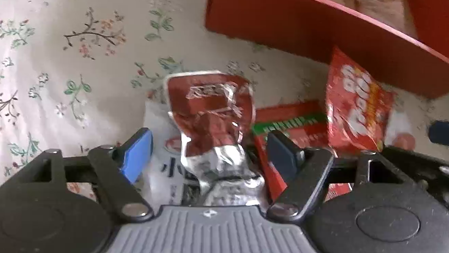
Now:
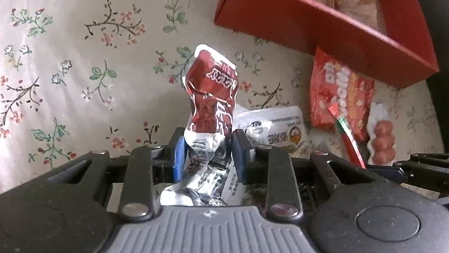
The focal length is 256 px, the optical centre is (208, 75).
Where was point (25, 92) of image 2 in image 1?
[4, 105]
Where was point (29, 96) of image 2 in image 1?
[8, 109]
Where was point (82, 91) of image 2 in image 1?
[56, 106]
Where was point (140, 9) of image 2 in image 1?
[123, 17]
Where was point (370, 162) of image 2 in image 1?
hidden
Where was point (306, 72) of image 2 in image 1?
[316, 83]
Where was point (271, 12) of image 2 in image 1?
[267, 12]
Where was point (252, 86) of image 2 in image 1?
hidden
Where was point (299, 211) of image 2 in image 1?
on the gripper
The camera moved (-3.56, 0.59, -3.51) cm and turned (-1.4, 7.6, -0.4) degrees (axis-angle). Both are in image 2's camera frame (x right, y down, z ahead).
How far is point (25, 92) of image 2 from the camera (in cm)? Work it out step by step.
Same point in image 1: (4, 105)
Lens distortion: too large to triangulate
Estimated depth ≈ 17.2 cm
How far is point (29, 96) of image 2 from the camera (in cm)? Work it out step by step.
Same point in image 1: (8, 109)
Lens distortion: too large to triangulate
Estimated depth ≈ 17.2 cm
